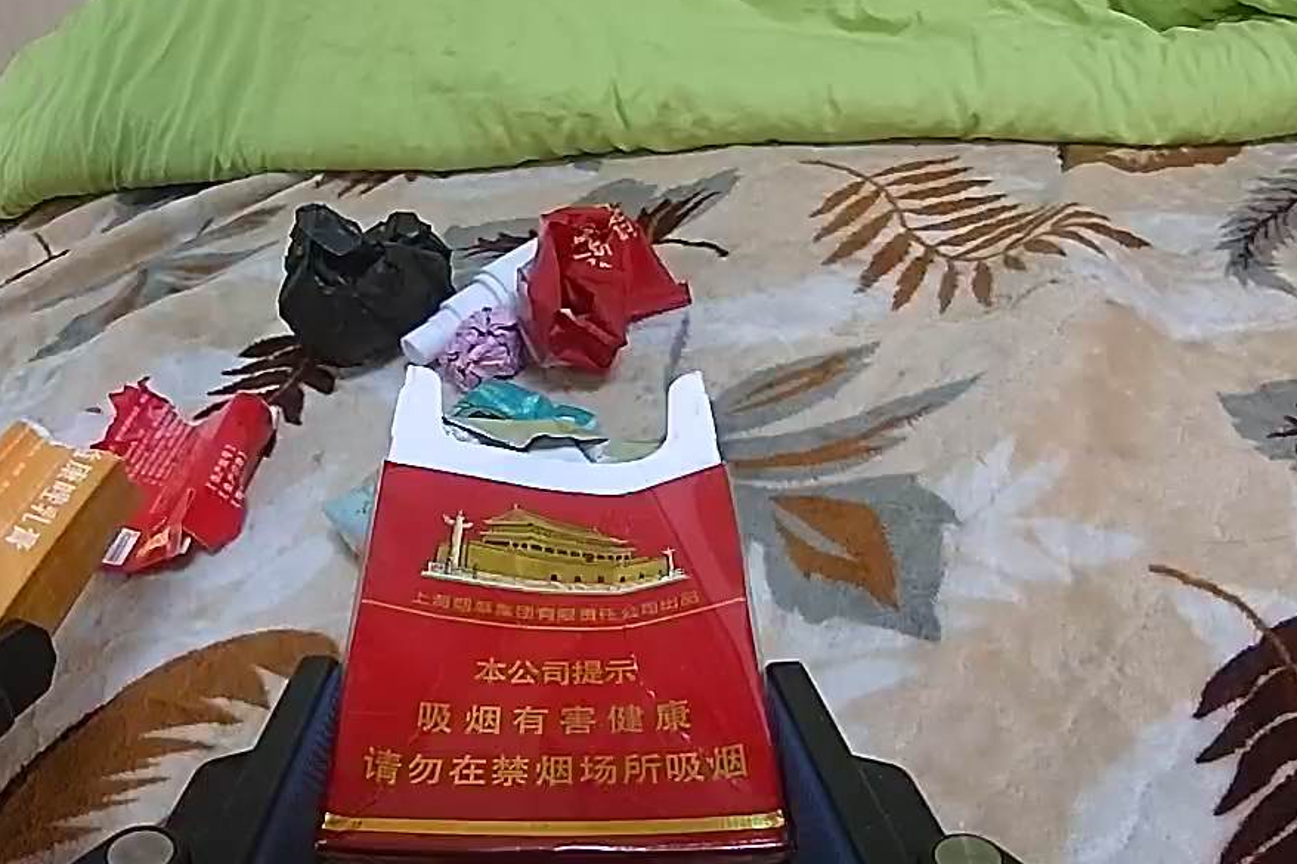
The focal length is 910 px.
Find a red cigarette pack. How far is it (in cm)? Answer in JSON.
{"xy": [557, 680], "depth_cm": 10.4}
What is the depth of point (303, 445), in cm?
33.2
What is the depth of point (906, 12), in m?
0.449
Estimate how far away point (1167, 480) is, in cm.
22.2
